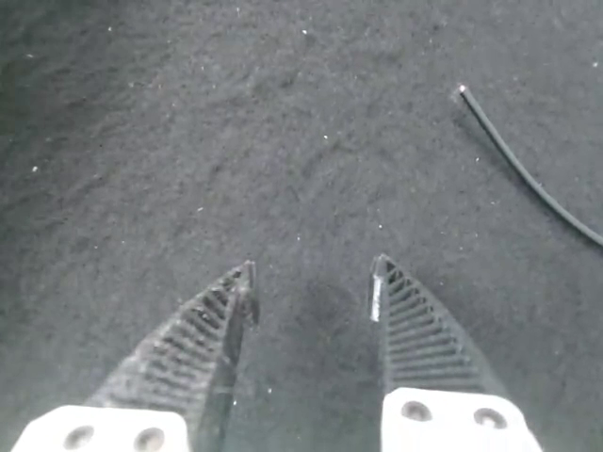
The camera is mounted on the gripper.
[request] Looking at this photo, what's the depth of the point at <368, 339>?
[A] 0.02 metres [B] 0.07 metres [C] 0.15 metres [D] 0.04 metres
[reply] [C] 0.15 metres
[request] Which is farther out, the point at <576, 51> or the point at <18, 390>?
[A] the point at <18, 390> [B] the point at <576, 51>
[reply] [B] the point at <576, 51>
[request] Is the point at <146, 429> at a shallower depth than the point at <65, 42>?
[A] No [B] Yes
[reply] [B] Yes
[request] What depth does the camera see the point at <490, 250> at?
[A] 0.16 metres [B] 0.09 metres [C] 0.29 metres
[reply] [A] 0.16 metres
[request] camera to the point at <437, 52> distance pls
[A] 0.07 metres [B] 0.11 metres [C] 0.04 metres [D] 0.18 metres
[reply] [D] 0.18 metres
